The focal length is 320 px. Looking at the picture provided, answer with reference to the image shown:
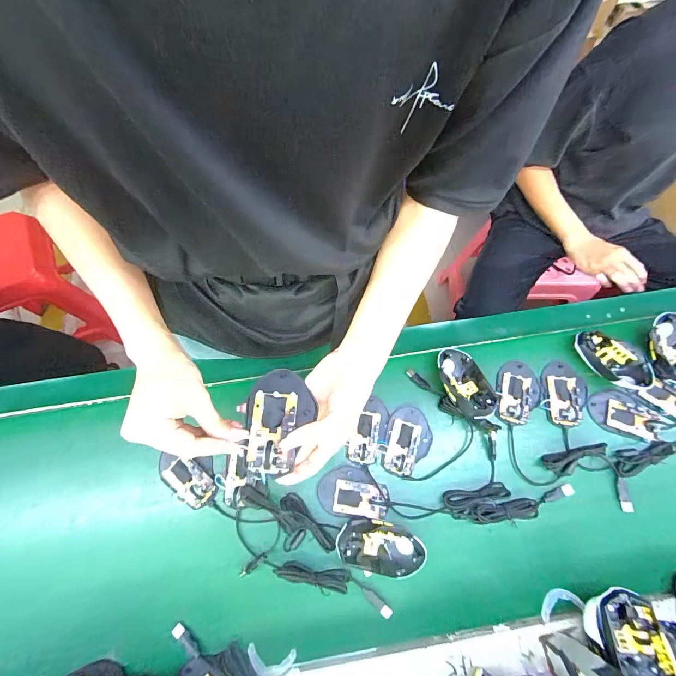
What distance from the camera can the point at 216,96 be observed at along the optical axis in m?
0.170

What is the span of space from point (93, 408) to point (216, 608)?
0.373 metres

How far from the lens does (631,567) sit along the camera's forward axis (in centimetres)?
46.1

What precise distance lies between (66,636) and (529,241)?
1178mm

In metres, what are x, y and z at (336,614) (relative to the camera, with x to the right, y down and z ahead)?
(-0.002, 0.383, 0.449)

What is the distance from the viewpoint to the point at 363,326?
37.1cm

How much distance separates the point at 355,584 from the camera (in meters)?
0.459

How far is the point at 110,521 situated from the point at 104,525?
0.033ft

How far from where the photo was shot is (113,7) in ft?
0.447

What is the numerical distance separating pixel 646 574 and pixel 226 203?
0.711 meters

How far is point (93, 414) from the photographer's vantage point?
553 mm

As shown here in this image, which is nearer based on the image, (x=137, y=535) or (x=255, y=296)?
(x=255, y=296)

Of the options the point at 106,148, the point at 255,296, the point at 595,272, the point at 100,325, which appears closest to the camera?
the point at 106,148

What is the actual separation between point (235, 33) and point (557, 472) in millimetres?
635

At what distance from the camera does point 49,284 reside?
1043mm

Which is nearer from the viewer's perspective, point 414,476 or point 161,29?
point 161,29

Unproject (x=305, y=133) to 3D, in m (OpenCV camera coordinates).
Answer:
(-0.020, -0.126, 0.200)

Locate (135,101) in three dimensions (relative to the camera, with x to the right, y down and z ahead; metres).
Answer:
(-0.102, -0.119, 0.164)

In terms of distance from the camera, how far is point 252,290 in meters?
0.351

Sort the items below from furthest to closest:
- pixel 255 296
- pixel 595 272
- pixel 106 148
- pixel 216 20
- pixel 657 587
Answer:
1. pixel 595 272
2. pixel 657 587
3. pixel 255 296
4. pixel 106 148
5. pixel 216 20

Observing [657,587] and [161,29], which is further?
[657,587]

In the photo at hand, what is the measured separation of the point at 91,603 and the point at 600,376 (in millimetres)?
859

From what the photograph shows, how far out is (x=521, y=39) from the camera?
6.88 inches
